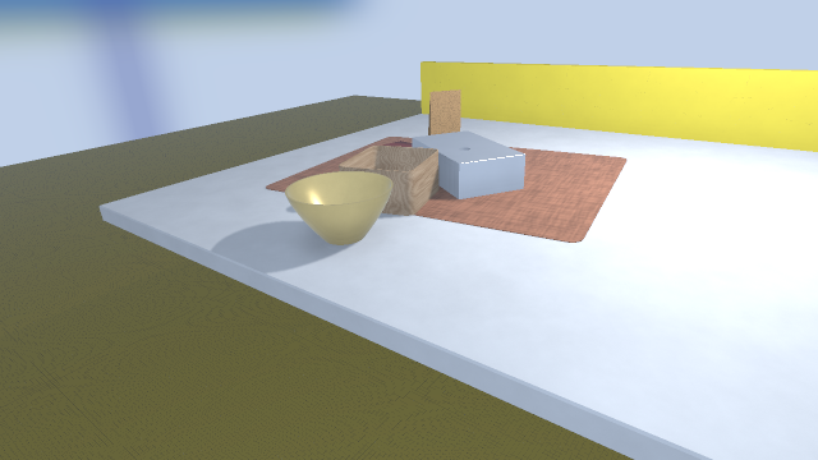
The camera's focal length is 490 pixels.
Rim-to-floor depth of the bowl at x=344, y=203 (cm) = 6.3
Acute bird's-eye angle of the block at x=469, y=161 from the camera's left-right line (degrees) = 70
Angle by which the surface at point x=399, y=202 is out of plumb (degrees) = 0
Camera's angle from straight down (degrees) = 66
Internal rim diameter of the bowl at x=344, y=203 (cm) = 13.4
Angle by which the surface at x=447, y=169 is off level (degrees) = 90
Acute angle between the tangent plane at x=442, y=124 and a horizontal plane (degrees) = 90
